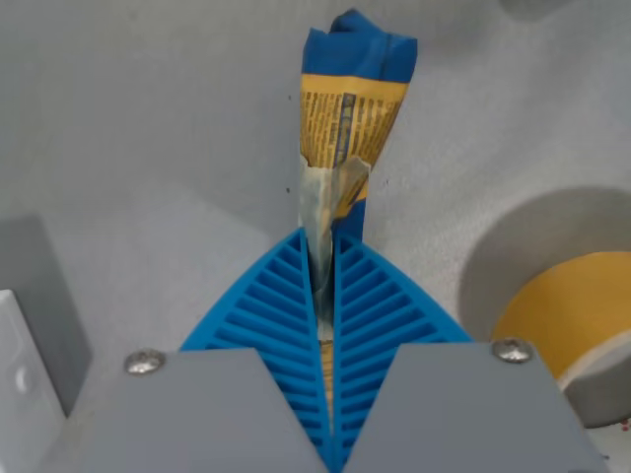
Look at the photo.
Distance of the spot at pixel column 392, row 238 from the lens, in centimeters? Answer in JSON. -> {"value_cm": 22.1}
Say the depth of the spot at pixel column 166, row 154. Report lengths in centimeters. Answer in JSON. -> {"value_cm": 20.9}
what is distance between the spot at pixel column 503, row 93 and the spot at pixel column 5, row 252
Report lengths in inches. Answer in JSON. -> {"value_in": 7.4}
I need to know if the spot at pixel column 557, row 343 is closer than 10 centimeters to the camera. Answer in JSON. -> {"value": false}
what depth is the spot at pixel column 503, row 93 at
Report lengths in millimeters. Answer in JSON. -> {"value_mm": 201}
